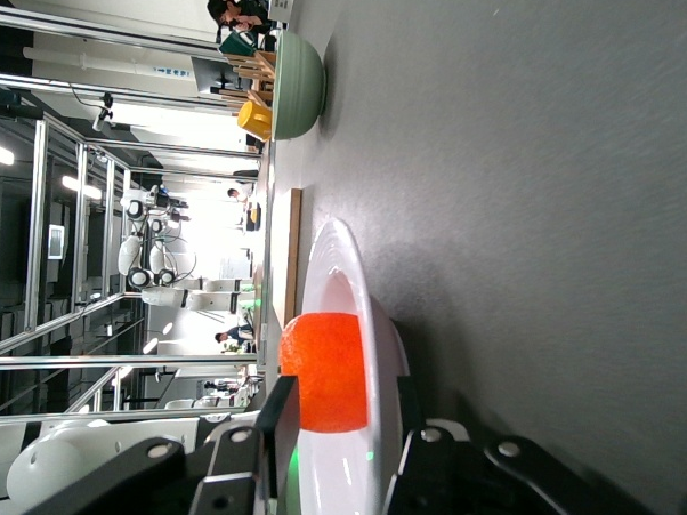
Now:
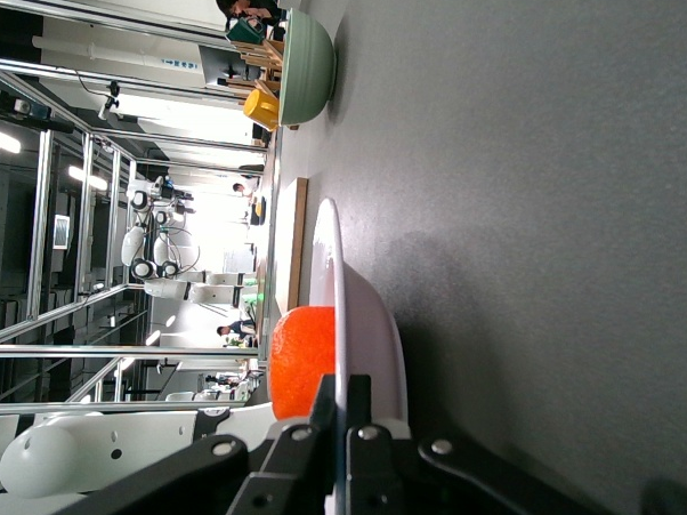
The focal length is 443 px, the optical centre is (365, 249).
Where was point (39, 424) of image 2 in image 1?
[44, 436]
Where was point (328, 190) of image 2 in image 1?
[320, 202]
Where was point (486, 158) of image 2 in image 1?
[456, 186]
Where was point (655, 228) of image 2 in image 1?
[580, 258]
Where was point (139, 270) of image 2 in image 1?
[136, 278]
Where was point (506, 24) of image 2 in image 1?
[470, 70]
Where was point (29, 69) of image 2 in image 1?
[22, 82]
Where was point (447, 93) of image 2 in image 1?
[424, 123]
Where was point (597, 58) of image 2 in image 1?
[538, 112]
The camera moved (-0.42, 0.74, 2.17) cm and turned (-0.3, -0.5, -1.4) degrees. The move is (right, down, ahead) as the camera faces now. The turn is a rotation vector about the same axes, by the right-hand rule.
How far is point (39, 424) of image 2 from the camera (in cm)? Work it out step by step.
Match in image 1: (44, 436)
Lens distortion: small
With the camera's turn undone = (44, 436) rotated by (0.3, 0.5, 1.4) degrees = (46, 424)
Shift in x = 46 - 39 = 7 px, too small to triangulate
Depth ~ 63.8 cm
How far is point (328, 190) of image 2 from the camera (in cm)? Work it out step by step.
Match in image 1: (320, 202)
Lens distortion: small
With the camera's turn undone = (320, 202) rotated by (0.3, 0.5, 1.4) degrees = (325, 199)
Shift in y = 199 - 190 = 9 px, too small to triangulate
Depth ~ 49.8 cm
